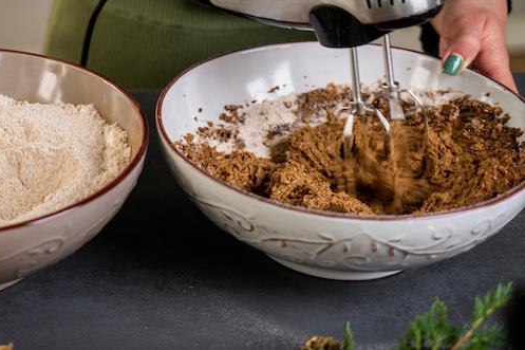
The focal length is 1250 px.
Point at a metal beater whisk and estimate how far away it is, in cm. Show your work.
Position in the image: (368, 108)
Edge pixels: (349, 158), (388, 35)
Span in the image = sqrt((388 - 349)^2 + (158 - 35)^2) = 129 px
True span: about 9.1 cm
Distance from the camera = focal length * true span / span in the image = 1250 * 9.1 / 129 = 88.2 cm
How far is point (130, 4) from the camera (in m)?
1.19
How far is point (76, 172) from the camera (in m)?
0.81
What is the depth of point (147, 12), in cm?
118.4
